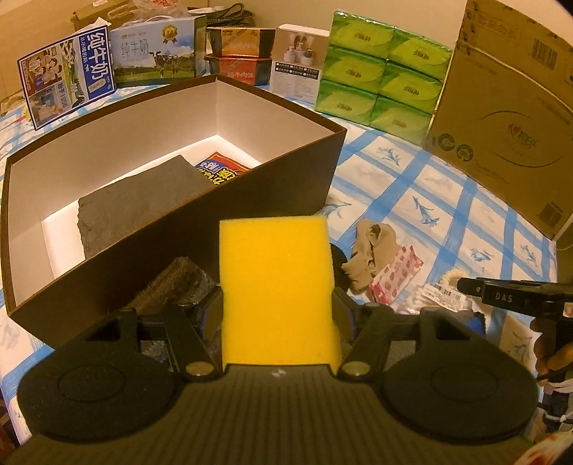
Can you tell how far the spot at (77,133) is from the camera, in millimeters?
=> Roughly 258 millimeters from the viewpoint.
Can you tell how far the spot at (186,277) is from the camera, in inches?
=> Looks like 7.2 inches.
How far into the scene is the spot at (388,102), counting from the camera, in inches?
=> It's 19.8 inches away.
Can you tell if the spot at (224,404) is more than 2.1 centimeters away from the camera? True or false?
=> True.
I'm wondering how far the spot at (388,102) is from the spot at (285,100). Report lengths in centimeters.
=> Best guess: 32.2 centimeters.
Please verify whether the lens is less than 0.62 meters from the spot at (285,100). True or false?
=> True.
